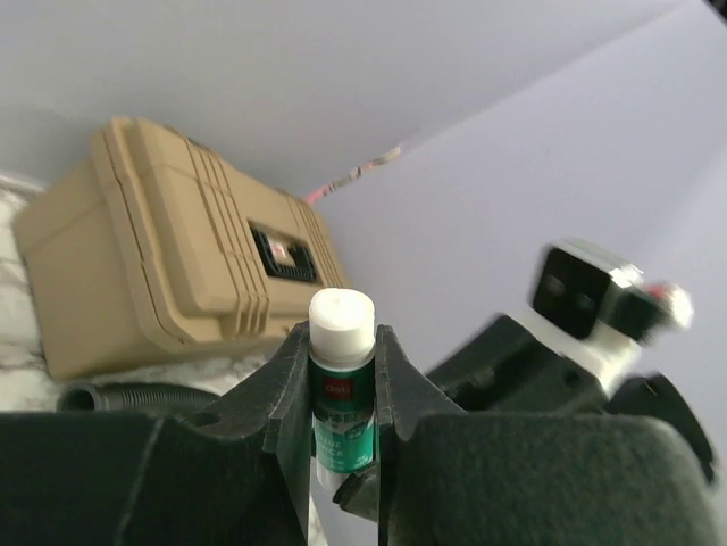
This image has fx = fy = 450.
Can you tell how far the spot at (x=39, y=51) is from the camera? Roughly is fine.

41 cm.

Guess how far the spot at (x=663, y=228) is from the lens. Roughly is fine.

68 cm.

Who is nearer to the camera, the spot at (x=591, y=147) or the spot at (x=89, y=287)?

The spot at (x=89, y=287).

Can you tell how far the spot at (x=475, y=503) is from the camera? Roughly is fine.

3 cm.

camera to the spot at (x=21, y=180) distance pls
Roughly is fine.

53 cm.

